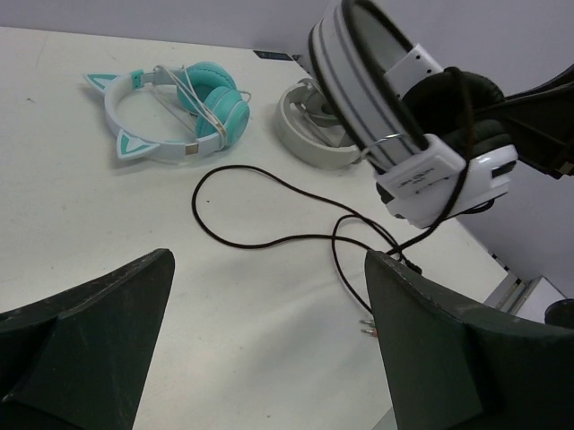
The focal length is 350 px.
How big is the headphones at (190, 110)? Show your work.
True size ≈ 18.5 cm
Opposite edges: (107, 120), (247, 104)
Size in pixels = √((247 - 107)² + (120 - 104)²) = 141 px
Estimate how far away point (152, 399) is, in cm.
28.6
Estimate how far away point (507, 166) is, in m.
0.224
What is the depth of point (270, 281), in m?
0.410
